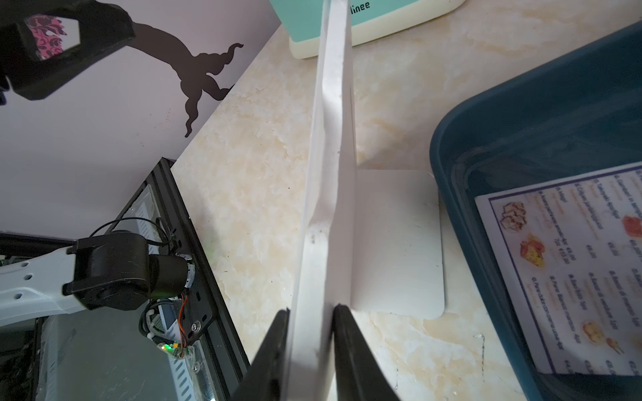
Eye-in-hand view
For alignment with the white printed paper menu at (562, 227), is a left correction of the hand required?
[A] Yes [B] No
B
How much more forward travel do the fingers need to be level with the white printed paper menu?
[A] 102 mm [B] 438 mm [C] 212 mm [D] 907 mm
A
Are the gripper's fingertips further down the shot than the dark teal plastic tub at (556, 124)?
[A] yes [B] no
A
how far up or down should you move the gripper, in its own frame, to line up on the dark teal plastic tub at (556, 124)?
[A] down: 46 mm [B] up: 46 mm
B
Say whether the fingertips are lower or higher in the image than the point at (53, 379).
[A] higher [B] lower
A
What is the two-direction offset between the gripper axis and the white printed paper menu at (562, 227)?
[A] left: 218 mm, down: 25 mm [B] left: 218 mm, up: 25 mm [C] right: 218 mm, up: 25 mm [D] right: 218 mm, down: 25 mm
D
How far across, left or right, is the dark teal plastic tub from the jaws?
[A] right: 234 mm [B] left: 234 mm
A
